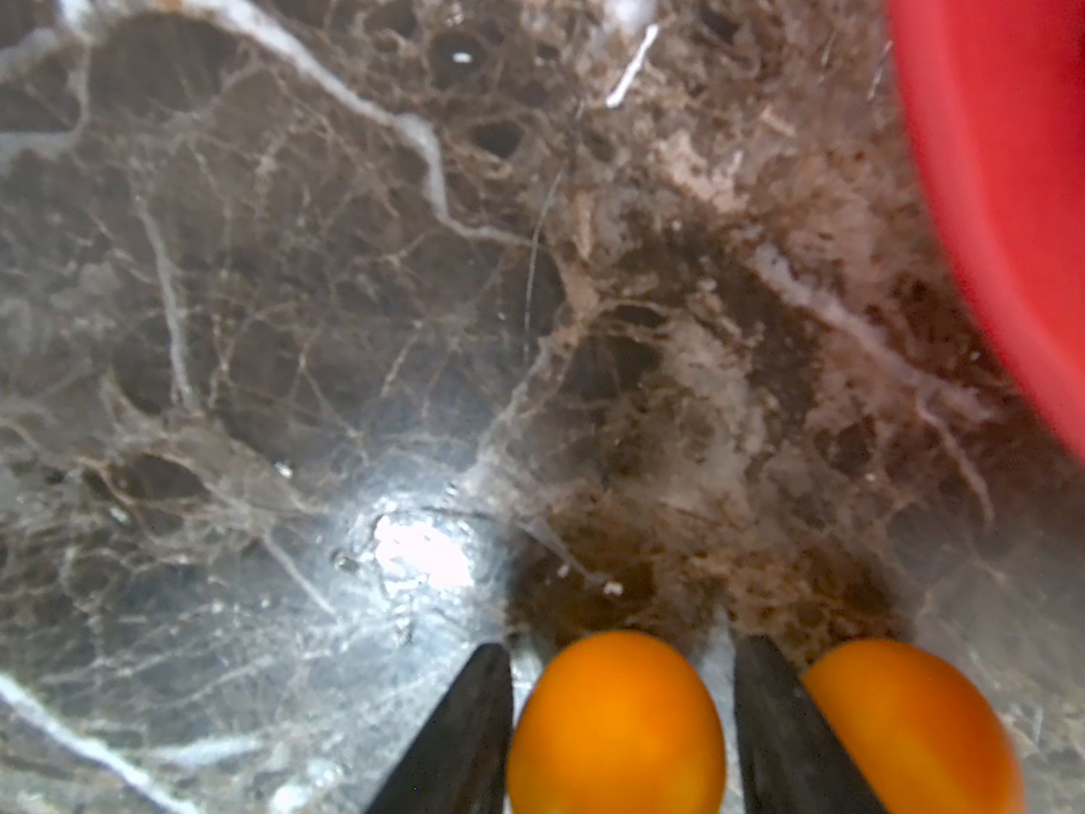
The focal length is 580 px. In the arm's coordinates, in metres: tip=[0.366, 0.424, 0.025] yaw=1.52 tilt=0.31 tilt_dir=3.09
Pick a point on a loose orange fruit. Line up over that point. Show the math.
Loose orange fruit: at (617, 749)
Going straight down, the gripper lands at: (625, 674)
Offset right in the picture ≈ -0.001 m
Offset up in the picture ≈ 0.003 m
Picture right, in the arm's axes = (cos(yaw), sin(yaw)) = (cos(1.52), sin(1.52)) = (0.051, 0.999)
Picture up, in the arm's axes = (-sin(yaw), cos(yaw)) = (-0.999, 0.051)
Move = offset right × picture right + offset up × picture up = -0.001 × (0.051, 0.999) + 0.003 × (-0.999, 0.051) = (-0.003, -0.001) m
New position = tip + move = (0.366, 0.424) + (-0.003, -0.001) = (0.363, 0.423) m
Distance to move = √((-0.003)² + (-0.001)²) = 0.003 m
Lined up to begin with (within 0.02 m)? 0.003 < 0.02, so yes
